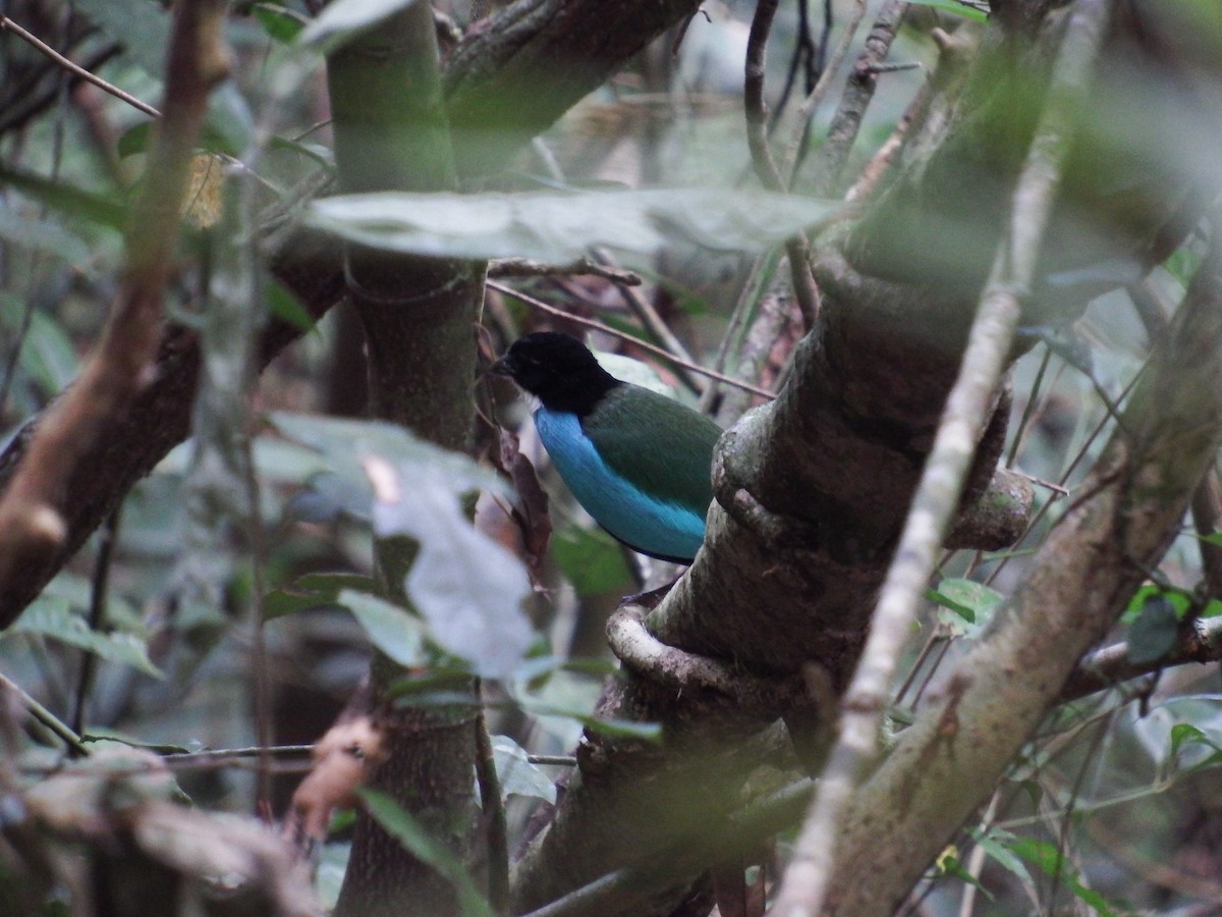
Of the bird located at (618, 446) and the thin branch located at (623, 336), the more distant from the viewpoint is the bird.
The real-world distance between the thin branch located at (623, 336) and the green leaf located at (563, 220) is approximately 12 inches.
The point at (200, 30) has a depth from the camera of 19 inches.
